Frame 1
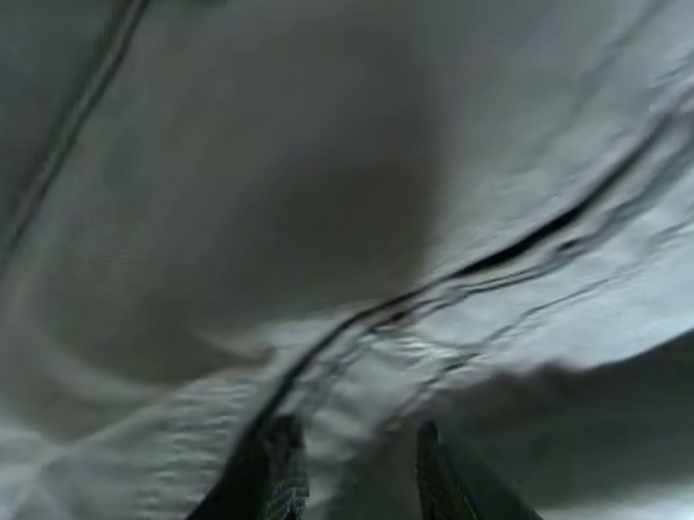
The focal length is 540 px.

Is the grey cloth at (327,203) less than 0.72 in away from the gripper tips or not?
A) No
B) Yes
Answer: A)
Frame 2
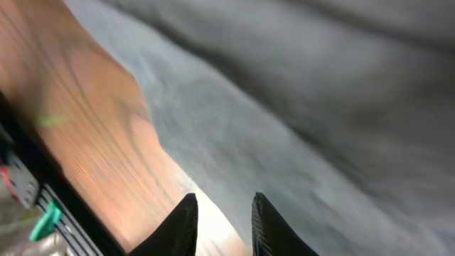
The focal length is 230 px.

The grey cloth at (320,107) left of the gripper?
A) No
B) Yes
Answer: A)
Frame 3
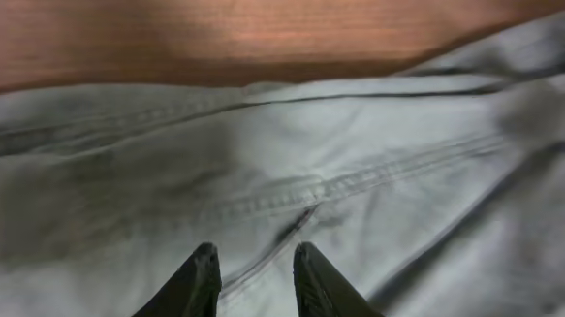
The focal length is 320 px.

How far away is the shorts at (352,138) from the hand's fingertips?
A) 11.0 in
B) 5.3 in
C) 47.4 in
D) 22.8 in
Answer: B)
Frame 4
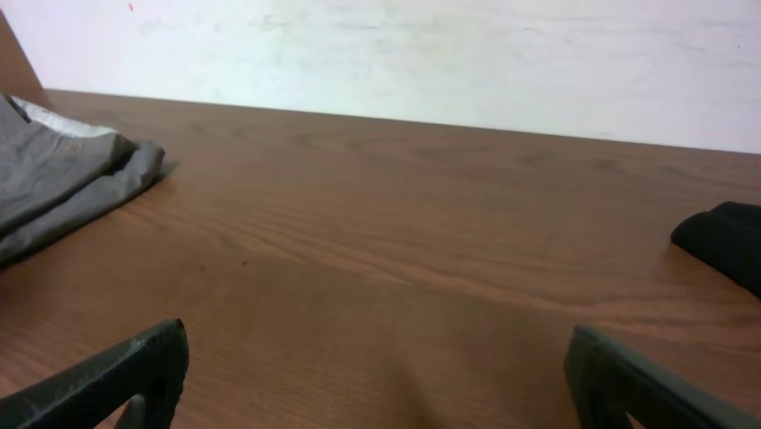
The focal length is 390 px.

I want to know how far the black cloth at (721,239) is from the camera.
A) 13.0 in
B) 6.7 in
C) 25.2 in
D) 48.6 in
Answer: A)
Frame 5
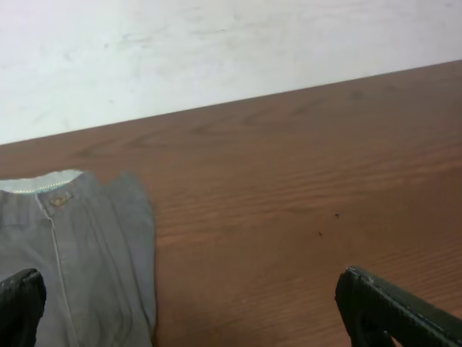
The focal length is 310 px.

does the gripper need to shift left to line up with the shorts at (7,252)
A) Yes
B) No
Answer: A)
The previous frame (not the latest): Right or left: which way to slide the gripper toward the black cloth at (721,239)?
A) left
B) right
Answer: B)
